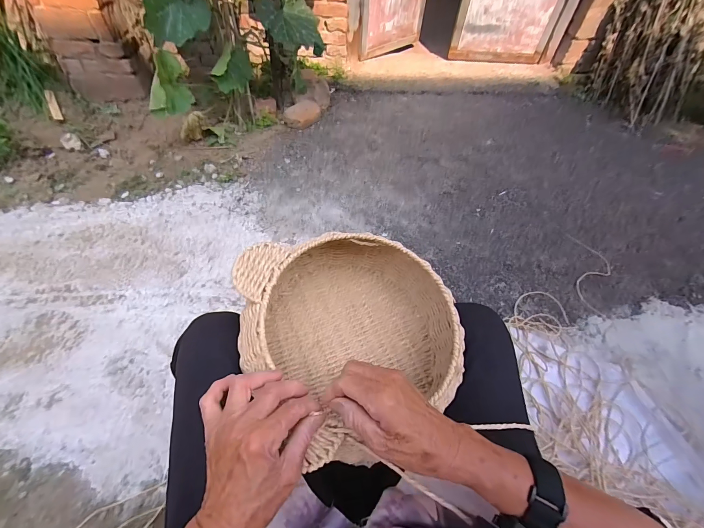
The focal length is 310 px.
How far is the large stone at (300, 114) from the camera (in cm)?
166.0
